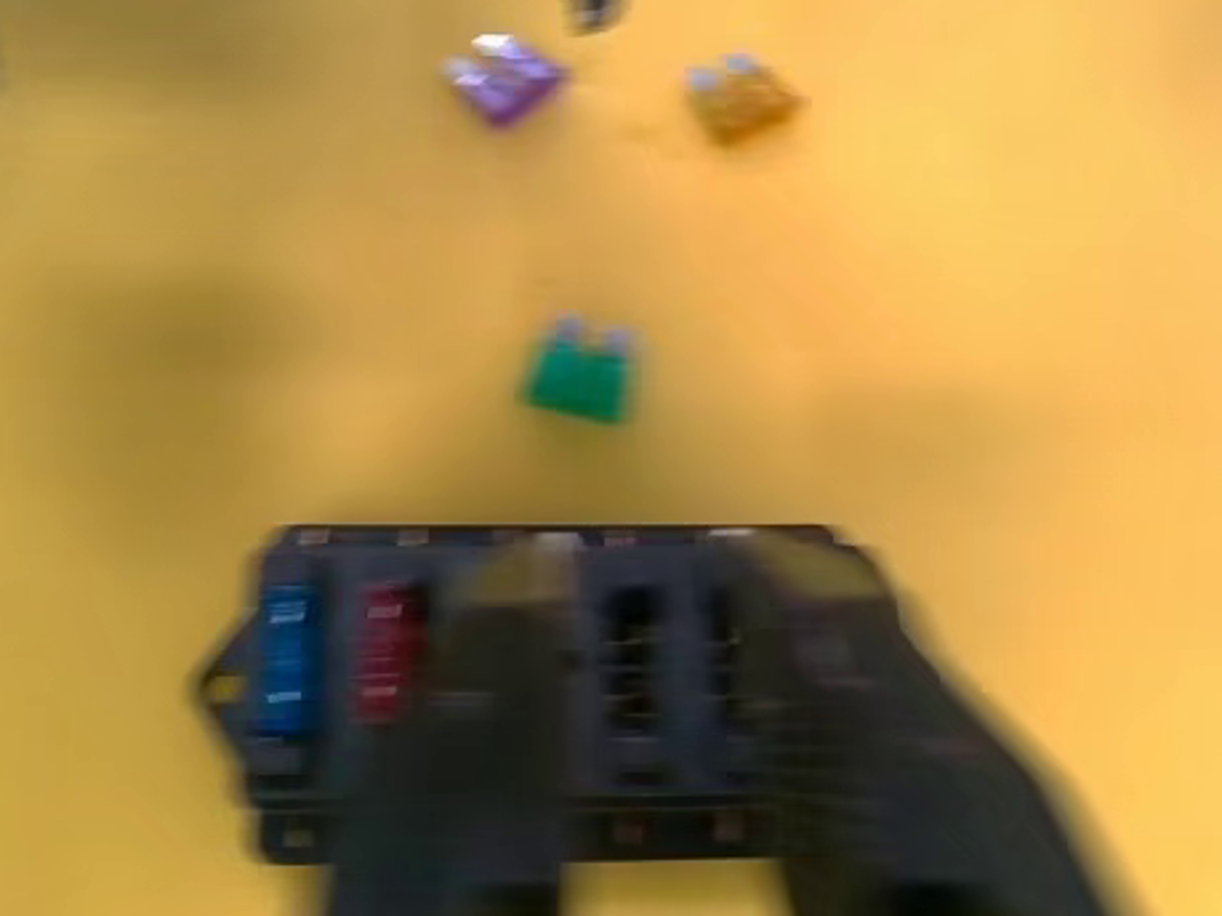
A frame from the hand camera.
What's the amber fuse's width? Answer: 0.7 in.
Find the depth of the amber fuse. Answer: 8.1 in.
